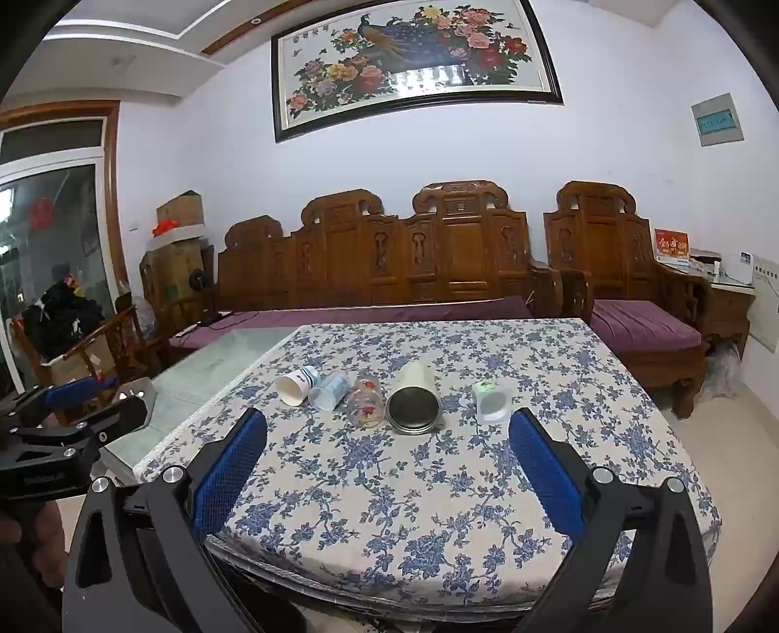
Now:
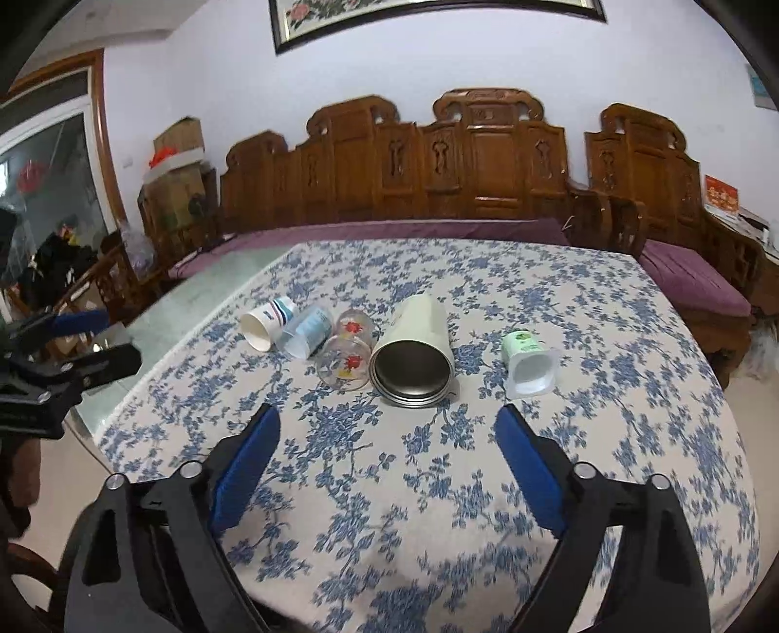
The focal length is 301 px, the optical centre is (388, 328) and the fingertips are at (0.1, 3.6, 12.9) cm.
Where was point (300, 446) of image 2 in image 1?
[338, 462]
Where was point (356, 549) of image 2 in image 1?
[389, 517]
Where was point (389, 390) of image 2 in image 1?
[398, 424]
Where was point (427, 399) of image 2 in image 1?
[424, 428]
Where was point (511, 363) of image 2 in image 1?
[478, 402]
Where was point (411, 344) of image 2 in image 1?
[414, 389]
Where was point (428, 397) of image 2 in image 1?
[425, 427]
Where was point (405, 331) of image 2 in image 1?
[409, 382]
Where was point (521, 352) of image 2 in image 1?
[484, 392]
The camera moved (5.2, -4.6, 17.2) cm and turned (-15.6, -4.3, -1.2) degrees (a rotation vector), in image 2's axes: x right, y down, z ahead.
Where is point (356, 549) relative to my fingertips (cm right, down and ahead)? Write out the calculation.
In image 1: (389, 517)
Lens distortion: too large to triangulate
Depth by eye ~ 20.5 cm
Right of the camera ~ -2.7 cm
Down from the camera ~ 18.9 cm
From the fingertips = (right, down, depth) - fingertips = (-2.7, 18.9, 20.5) - (0.1, 3.6, 12.9) = (-2.8, 15.3, 7.6) cm
Is that point where the fingertips would close? no
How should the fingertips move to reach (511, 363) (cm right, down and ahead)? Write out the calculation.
In image 1: (478, 402)
Lens distortion: small
Without the rotation = (478, 402) rotated by (15.6, 4.3, 1.2) degrees = (499, 321)
Shift in y = 321 - 363 = -42 px
Pixels from centre = 321 - 328 = -7 px
Depth = (focal length * move down - pixels from centre * move ahead) / shift = (301 * (-4.6) - (-7) * 17.2) / (-42) = (-1384.6 - (-120.4)) / (-42) = -1264.2 / (-42) = 30.1 cm
Right of the camera ~ 13.2 cm
Down from the camera ~ 3.8 cm
From the fingertips = (right, down, depth) - fingertips = (13.2, 3.8, 30.1) - (0.1, 3.6, 12.9) = (13.1, 0.2, 17.2) cm
Is that point where the fingertips would close? no
